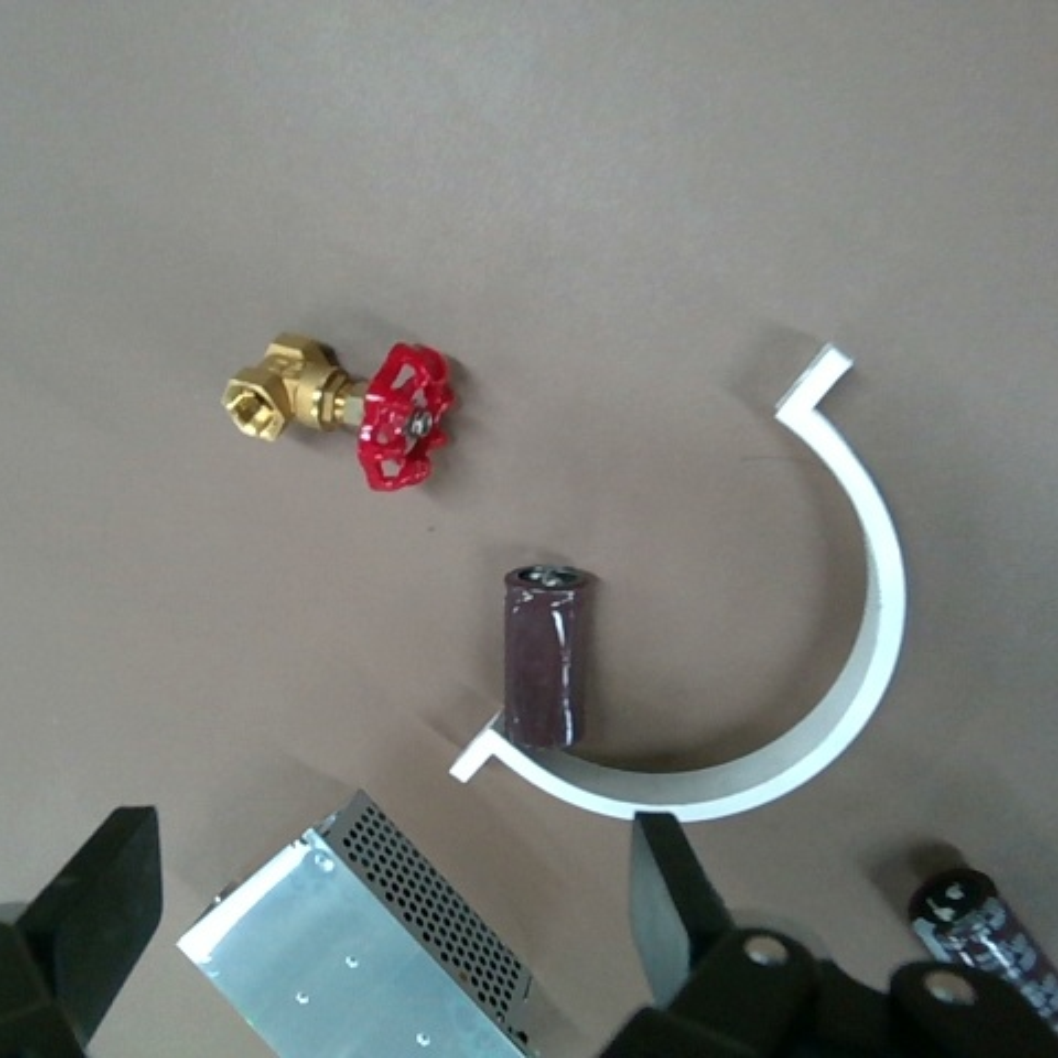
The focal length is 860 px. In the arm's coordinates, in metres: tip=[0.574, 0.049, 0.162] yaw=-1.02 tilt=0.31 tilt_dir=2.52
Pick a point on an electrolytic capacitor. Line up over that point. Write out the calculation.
Electrolytic capacitor: pixel (545, 596)
Spot straight below the gripper: (532, 634)
Gap right in the picture ≈ 0.004 m
Gap up in the picture ≈ 0.014 m
Picture right, in the arm's axes = (cos(yaw), sin(yaw)) = (cos(-1.02), sin(-1.02)) = (0.523, -0.852)
Picture up, in the arm's axes = (-sin(yaw), cos(yaw)) = (0.852, 0.523)
Move = gap right × picture right + gap up × picture up = 0.004 × (0.523, -0.852) + 0.014 × (0.852, 0.523) = (0.014, 0.004) m
Target = tip + move = (0.574, 0.049) + (0.014, 0.004) = (0.588, 0.053) m
Length of the move = √(0.014² + 0.004²) = 0.015 m
Lined up to begin with (within 0.02 m)? 0.015 < 0.02, so yes
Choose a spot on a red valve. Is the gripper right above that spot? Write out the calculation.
Red valve: pixel (408, 397)
Spot straight below the gripper: (532, 634)
Gap right in the picture ≈ -0.038 m
Gap up in the picture ≈ 0.082 m
Picture right, in the arm's axes = (cos(yaw), sin(yaw)) = (cos(-1.02), sin(-1.02)) = (0.523, -0.852)
Picture up, in the arm's axes = (-sin(yaw), cos(yaw)) = (0.852, 0.523)
Move = gap right × picture right + gap up × picture up = -0.038 × (0.523, -0.852) + 0.082 × (0.852, 0.523) = (0.050, 0.075) m
Target = tip + move = (0.574, 0.049) + (0.050, 0.075) = (0.624, 0.124) m
Length of the move = √(0.050² + 0.075²) = 0.090 m
Lined up (within 0.02 m)? 0.090 ≥ 0.02, so no
